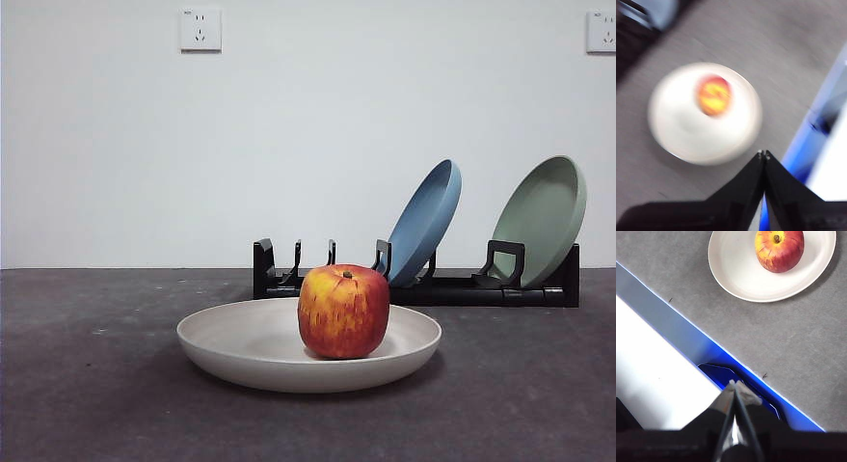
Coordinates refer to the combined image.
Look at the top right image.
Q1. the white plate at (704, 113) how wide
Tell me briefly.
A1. Around 22.9 centimetres, I'd say.

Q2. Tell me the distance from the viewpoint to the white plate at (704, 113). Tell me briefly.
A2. About 45.4 centimetres from the camera.

